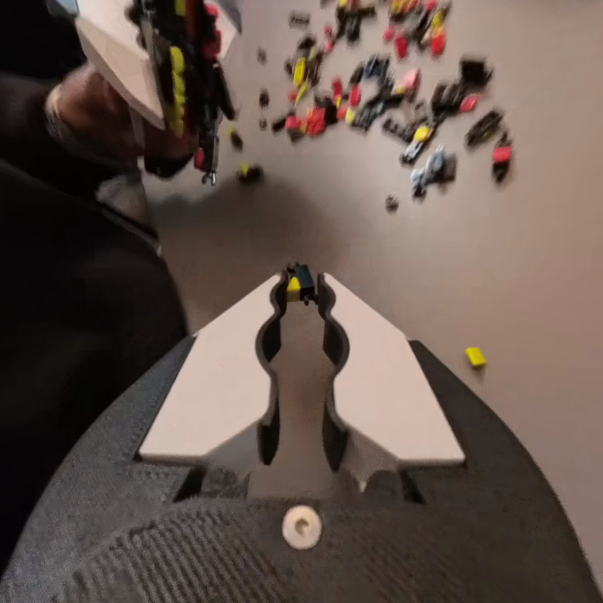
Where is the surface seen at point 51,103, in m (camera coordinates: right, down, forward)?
(-0.196, -0.155, 0.257)

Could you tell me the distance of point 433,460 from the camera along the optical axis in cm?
6.3

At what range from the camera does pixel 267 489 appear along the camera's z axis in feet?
0.603

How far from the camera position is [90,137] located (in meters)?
0.250

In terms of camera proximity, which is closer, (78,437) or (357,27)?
(78,437)

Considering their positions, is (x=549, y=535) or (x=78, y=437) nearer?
(x=549, y=535)

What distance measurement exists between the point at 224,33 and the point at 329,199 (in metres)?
0.110

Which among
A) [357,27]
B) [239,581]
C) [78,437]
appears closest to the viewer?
[239,581]

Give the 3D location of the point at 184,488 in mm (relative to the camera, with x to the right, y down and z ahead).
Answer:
(-21, 34, 59)

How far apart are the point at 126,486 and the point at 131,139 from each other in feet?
0.820

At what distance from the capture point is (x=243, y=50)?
0.360m

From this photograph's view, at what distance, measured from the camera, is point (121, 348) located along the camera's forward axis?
8.71 inches

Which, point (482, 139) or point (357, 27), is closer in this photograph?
point (482, 139)

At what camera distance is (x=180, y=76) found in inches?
4.95

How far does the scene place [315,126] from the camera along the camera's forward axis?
257 mm

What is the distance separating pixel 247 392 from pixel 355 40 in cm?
31.9

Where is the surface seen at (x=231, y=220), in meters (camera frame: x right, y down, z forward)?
(-0.059, -0.069, 0.275)

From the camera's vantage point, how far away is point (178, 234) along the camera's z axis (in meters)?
0.305

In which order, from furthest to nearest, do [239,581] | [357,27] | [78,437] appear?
[357,27]
[78,437]
[239,581]

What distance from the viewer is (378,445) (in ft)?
0.215

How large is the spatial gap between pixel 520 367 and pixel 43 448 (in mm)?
245

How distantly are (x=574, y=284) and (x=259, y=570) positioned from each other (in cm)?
17.2

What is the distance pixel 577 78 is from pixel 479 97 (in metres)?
0.047
